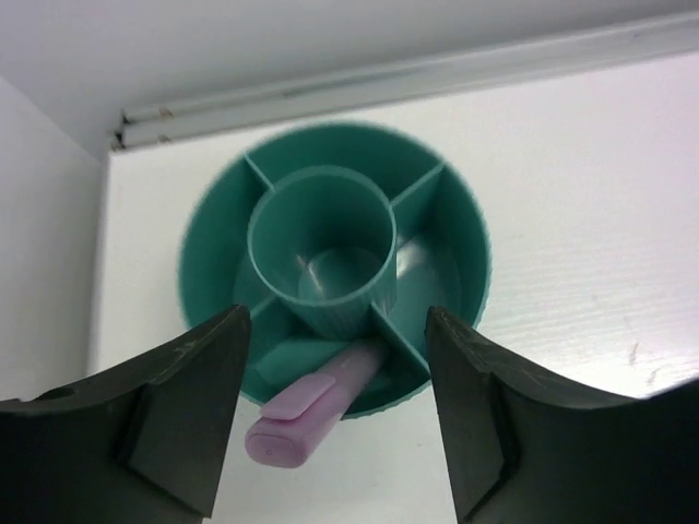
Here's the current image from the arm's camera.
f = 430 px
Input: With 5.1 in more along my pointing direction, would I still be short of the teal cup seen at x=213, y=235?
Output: no
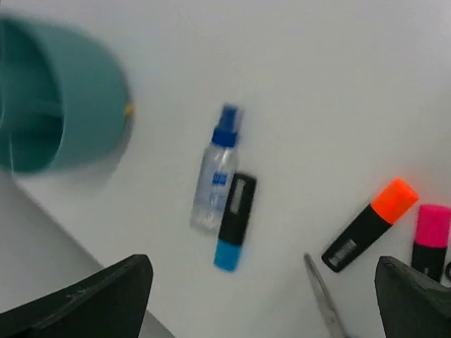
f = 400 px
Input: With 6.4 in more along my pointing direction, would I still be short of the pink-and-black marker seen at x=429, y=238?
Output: no
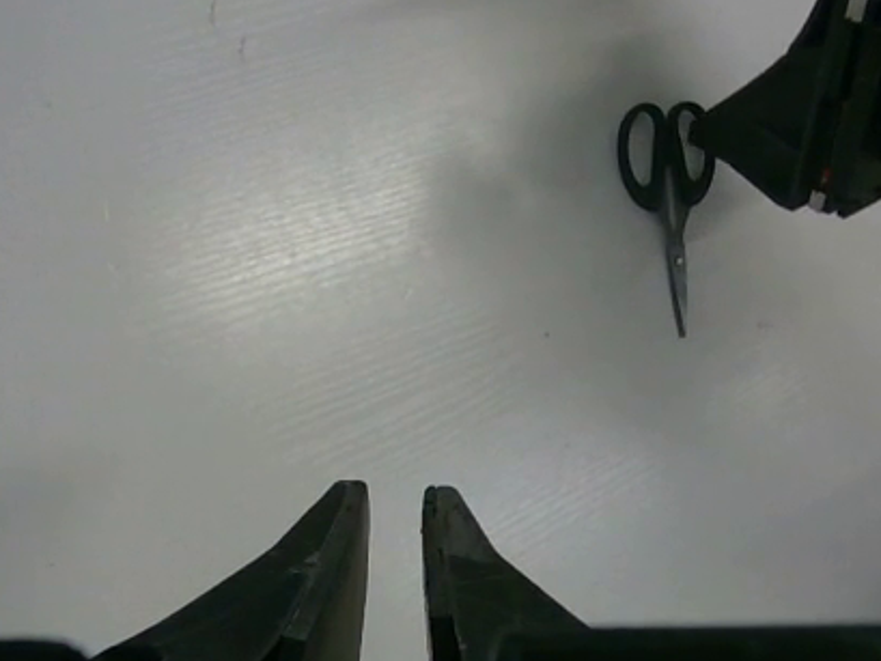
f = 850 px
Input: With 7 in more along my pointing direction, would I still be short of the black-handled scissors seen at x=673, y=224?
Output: yes
